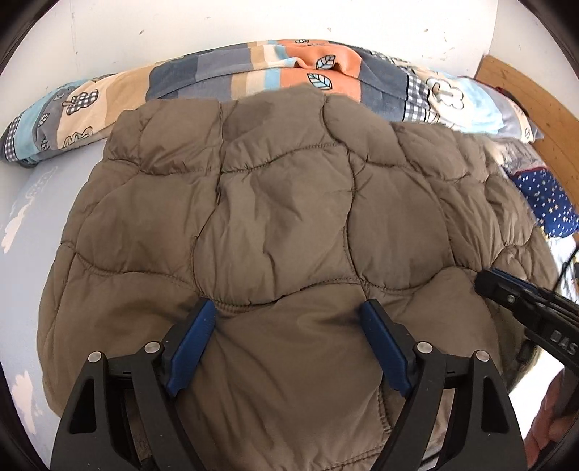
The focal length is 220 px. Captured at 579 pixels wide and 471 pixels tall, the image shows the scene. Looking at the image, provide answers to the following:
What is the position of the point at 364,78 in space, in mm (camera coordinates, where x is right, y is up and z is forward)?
(168, 358, 373)

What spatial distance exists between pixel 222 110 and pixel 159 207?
12.2cm

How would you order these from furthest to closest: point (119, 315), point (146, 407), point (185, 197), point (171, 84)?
point (171, 84)
point (185, 197)
point (119, 315)
point (146, 407)

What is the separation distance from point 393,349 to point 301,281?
60 mm

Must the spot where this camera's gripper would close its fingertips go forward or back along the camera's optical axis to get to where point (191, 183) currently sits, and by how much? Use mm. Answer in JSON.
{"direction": "forward", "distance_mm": 24}

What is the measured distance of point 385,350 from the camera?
0.079m

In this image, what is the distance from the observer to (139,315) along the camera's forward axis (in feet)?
0.329

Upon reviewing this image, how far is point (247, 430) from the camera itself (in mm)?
72

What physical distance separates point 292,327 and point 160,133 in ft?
0.638

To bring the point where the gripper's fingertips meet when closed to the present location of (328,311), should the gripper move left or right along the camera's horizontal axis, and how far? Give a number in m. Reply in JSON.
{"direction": "right", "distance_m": 0.021}

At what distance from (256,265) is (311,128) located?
114 mm

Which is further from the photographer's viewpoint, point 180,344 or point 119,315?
point 119,315

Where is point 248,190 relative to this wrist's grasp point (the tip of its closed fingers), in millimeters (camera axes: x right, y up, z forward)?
(-26, 69, 12)

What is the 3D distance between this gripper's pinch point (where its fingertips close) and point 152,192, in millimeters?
127

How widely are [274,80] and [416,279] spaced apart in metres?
0.431

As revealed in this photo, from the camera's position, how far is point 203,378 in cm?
8.9

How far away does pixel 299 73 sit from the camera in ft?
1.193

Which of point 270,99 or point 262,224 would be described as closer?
point 262,224

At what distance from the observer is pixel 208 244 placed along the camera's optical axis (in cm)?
12.6

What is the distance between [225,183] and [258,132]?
0.160 ft

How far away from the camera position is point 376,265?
0.417 feet

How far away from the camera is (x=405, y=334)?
7.7 cm

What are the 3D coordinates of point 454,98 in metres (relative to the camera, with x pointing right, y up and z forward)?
(0.409, 0.353, 0.346)

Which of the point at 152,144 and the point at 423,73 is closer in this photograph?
the point at 152,144

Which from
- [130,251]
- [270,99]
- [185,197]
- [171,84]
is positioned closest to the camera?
[130,251]

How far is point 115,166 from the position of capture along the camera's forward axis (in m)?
0.154

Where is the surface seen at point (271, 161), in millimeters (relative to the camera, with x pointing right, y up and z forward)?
(-12, 57, 151)
